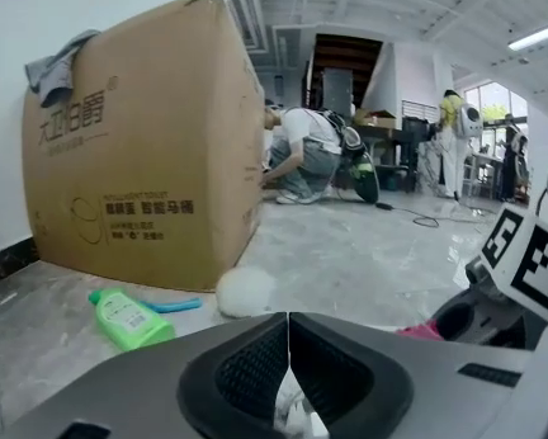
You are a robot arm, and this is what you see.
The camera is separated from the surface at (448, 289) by 13.3 inches.
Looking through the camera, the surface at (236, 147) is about 16.6 inches away.
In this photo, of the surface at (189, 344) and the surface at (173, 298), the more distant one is the surface at (173, 298).
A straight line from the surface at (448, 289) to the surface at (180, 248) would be 24.5 inches long.
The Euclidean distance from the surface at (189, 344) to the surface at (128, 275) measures 19.1 inches.
